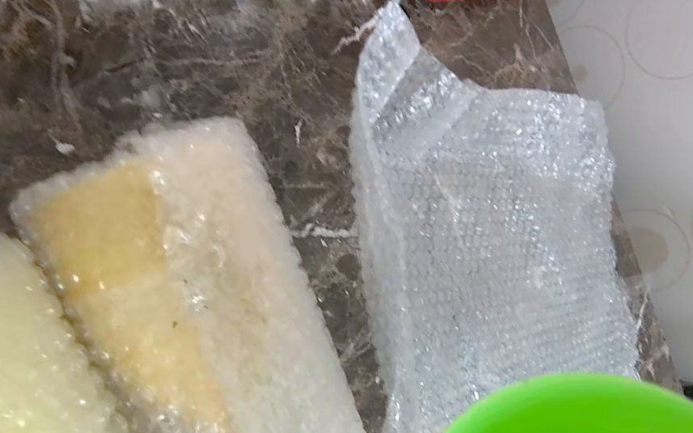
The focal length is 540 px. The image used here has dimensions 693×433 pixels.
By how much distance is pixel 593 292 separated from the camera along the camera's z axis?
527 millimetres

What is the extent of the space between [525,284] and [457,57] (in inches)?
7.57

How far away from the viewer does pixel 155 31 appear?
30.0cm

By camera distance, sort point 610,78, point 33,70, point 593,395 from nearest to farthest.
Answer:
point 593,395 < point 33,70 < point 610,78

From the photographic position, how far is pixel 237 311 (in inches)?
7.64

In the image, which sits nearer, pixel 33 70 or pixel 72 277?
pixel 72 277

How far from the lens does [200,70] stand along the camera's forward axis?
31.1 cm

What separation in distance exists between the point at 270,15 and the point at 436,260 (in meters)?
0.19

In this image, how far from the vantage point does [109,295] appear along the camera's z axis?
0.18 meters

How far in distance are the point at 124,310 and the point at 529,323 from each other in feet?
1.18

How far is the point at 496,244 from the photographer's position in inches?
17.76

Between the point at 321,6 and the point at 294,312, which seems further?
the point at 321,6

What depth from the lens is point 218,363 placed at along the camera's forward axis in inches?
7.25

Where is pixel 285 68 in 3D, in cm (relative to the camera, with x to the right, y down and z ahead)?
(-3.8, -8.6, 35.2)

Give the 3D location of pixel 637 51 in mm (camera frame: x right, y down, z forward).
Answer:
(333, -174, 635)

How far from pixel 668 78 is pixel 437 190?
1.252ft

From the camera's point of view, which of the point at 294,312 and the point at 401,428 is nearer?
the point at 294,312

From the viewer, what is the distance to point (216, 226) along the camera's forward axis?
195 millimetres

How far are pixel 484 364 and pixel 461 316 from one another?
0.141 ft

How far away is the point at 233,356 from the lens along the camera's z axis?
18.8 centimetres

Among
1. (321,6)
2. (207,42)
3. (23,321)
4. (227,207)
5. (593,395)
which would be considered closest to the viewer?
(593,395)

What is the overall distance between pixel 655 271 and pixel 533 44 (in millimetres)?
327

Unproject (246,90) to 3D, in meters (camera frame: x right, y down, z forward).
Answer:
(-0.059, -0.068, 0.328)
